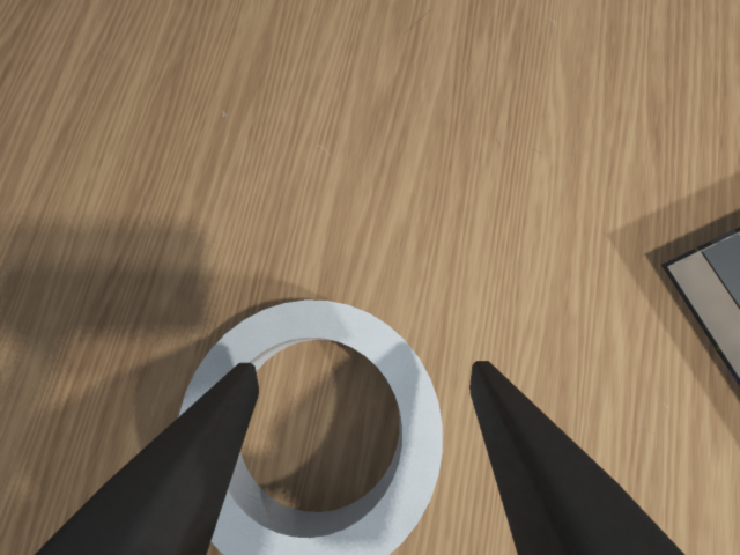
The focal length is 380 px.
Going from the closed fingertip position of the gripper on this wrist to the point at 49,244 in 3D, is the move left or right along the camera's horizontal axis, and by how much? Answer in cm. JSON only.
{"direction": "left", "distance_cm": 16.6}

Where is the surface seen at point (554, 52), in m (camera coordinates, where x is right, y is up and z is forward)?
(0.103, 0.126, 0.211)

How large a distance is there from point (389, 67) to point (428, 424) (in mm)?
188

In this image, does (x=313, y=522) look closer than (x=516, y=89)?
Yes

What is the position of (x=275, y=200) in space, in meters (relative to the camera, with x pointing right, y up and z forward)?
(-0.050, 0.040, 0.198)

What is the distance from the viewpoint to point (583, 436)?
6.73 inches

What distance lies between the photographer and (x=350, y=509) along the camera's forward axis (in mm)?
162

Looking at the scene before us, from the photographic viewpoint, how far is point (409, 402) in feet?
0.50

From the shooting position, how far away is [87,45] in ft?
0.72

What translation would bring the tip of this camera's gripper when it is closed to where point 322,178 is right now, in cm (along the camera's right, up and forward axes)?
(-2.4, 8.4, 8.1)

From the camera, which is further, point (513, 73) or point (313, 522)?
point (513, 73)

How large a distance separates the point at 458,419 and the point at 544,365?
0.05 metres

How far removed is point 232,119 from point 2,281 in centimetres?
14.5

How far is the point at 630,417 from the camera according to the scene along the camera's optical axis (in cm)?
17.2

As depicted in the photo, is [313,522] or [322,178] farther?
[322,178]

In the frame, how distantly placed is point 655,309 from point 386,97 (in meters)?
0.17

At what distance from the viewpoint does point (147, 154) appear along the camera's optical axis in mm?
206

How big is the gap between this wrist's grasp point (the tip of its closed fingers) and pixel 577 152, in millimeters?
168

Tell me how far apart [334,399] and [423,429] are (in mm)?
46

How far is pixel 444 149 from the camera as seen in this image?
201 millimetres

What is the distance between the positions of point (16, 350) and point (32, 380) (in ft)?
0.06

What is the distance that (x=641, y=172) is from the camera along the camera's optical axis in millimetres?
195

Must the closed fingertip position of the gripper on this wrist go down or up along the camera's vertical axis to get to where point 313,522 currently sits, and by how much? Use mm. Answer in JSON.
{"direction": "down", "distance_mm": 71}

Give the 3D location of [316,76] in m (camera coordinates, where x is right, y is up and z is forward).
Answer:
(-0.030, 0.113, 0.212)

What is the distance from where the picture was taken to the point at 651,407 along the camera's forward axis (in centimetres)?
17.3
